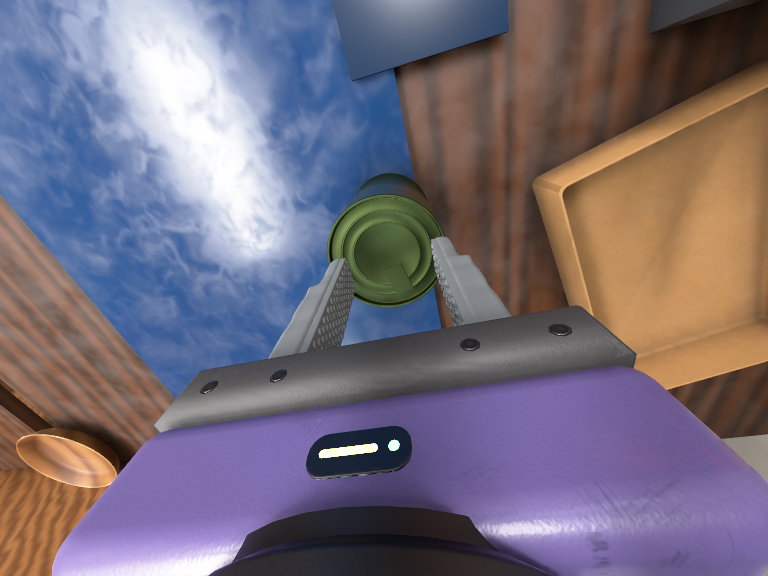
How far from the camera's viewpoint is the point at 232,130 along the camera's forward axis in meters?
0.282

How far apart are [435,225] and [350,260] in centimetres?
6.7

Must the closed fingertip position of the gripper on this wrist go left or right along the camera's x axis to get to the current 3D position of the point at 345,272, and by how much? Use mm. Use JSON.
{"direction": "left", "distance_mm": 29}

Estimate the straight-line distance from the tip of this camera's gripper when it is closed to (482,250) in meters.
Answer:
0.197

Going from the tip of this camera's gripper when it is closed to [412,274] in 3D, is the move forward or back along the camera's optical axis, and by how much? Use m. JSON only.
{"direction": "forward", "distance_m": 0.026}

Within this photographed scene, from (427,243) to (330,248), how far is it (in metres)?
0.071

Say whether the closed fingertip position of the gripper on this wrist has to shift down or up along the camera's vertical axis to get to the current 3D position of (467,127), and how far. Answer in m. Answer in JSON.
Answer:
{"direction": "up", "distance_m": 0.147}

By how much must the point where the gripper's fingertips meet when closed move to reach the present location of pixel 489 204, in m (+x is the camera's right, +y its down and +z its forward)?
(0.115, -0.080, 0.130)

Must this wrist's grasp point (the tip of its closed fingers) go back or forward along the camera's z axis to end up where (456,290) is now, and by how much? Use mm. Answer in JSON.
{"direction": "back", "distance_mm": 72}

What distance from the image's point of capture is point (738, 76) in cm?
24.3

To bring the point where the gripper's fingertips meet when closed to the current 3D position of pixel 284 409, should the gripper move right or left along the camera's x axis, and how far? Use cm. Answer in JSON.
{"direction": "left", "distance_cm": 2.8}

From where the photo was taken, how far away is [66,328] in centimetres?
42.7

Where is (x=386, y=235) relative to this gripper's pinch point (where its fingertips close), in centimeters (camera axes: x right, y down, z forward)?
(-0.3, -2.2, 1.3)

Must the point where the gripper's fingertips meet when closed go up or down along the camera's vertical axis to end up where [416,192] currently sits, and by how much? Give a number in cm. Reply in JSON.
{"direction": "up", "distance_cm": 6.4}

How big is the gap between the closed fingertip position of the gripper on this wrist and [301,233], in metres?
0.186

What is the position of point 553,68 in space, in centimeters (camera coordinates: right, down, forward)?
(15.7, -20.3, 25.5)

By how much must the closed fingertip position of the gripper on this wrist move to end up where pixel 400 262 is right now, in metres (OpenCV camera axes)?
(0.007, -0.004, 0.022)

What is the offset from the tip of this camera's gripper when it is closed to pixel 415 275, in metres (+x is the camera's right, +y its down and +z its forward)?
(0.019, 0.006, 0.027)

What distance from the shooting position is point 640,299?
1.186 feet

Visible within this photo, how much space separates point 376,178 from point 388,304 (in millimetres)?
135
